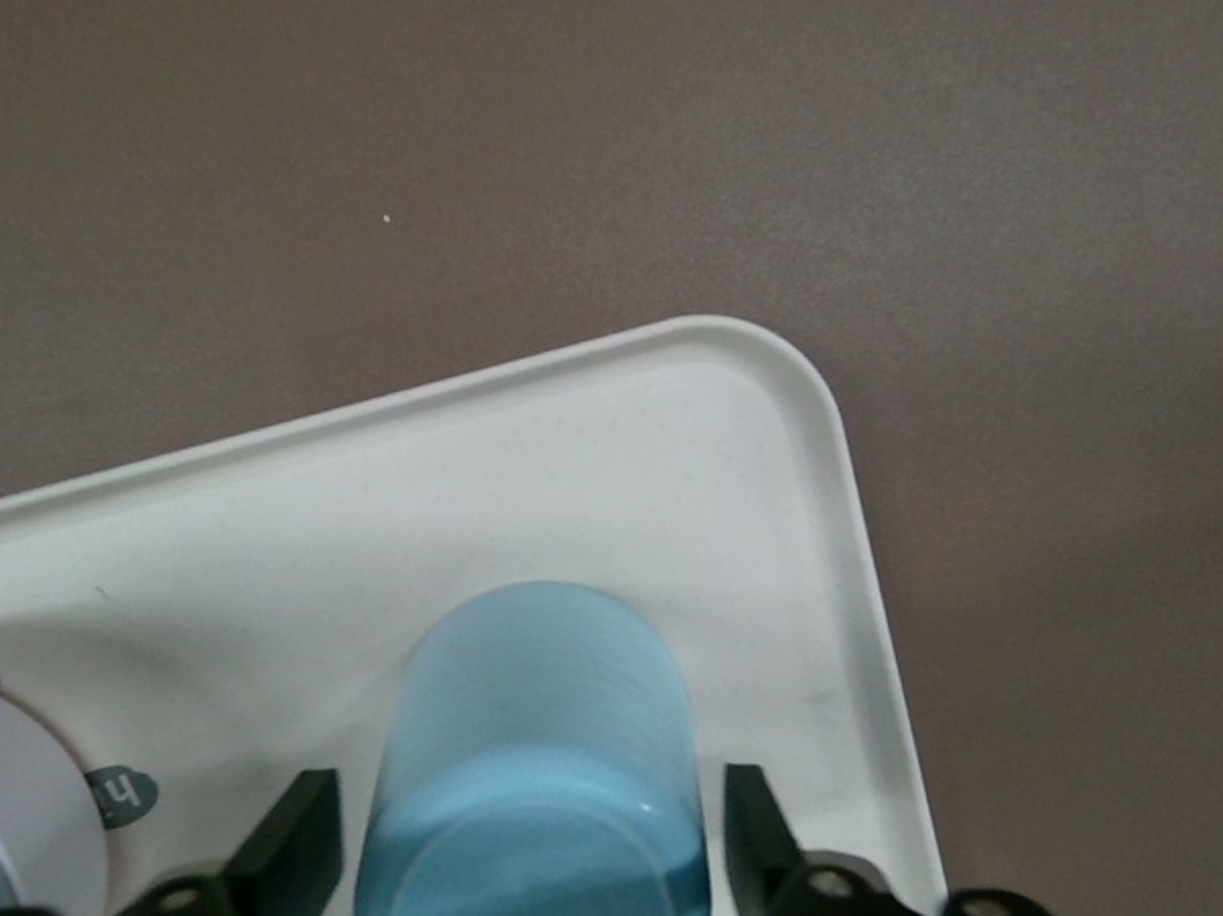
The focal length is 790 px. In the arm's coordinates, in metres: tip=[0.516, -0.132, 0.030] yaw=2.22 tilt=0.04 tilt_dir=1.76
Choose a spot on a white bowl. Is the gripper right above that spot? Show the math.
White bowl: pixel (9, 795)
Where the gripper would land: (533, 793)
Gap right in the picture ≈ -0.108 m
Gap up in the picture ≈ 0.004 m
Picture right, in the arm's axes = (cos(yaw), sin(yaw)) = (cos(2.22), sin(2.22)) = (-0.605, 0.797)
Picture up, in the arm's axes = (-sin(yaw), cos(yaw)) = (-0.797, -0.605)
Move = gap right × picture right + gap up × picture up = -0.108 × (-0.605, 0.797) + 0.004 × (-0.797, -0.605) = (0.062, -0.088) m
Target = tip + move = (0.516, -0.132) + (0.062, -0.088) = (0.578, -0.220) m
Distance to move = √(0.062² + (-0.088)²) = 0.108 m
Lined up (within 0.02 m)? 0.108 ≥ 0.02, so no
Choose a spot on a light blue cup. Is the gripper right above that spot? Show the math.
Light blue cup: pixel (539, 772)
Where the gripper would land: (533, 793)
Gap right in the picture ≈ 0.002 m
Gap up in the picture ≈ 0.026 m
Picture right, in the arm's axes = (cos(yaw), sin(yaw)) = (cos(2.22), sin(2.22)) = (-0.605, 0.797)
Picture up, in the arm's axes = (-sin(yaw), cos(yaw)) = (-0.797, -0.605)
Move = gap right × picture right + gap up × picture up = 0.002 × (-0.605, 0.797) + 0.026 × (-0.797, -0.605) = (-0.022, -0.014) m
Target = tip + move = (0.516, -0.132) + (-0.022, -0.014) = (0.494, -0.146) m
Distance to move = √((-0.022)² + (-0.014)²) = 0.026 m
Lined up (within 0.02 m)? 0.026 ≥ 0.02, so no
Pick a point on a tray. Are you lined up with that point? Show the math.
Tray: pixel (740, 449)
Where the gripper would land: (533, 793)
Gap right in the picture ≈ 0.051 m
Gap up in the picture ≈ 0.069 m
Picture right, in the arm's axes = (cos(yaw), sin(yaw)) = (cos(2.22), sin(2.22)) = (-0.605, 0.797)
Picture up, in the arm's axes = (-sin(yaw), cos(yaw)) = (-0.797, -0.605)
Move = gap right × picture right + gap up × picture up = 0.051 × (-0.605, 0.797) + 0.069 × (-0.797, -0.605) = (-0.086, -0.001) m
Target = tip + move = (0.516, -0.132) + (-0.086, -0.001) = (0.430, -0.133) m
Distance to move = √((-0.086)² + (-0.001)²) = 0.086 m
Lined up (within 0.02 m)? 0.086 ≥ 0.02, so no
